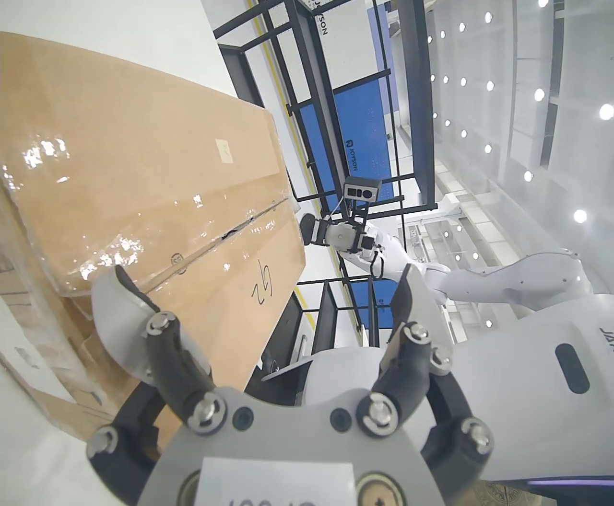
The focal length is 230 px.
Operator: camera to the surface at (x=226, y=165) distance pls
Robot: 0.193 m
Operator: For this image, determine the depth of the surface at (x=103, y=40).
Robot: 0.246 m
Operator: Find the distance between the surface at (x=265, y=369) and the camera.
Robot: 0.951 m
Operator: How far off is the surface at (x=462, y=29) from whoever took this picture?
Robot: 3.705 m
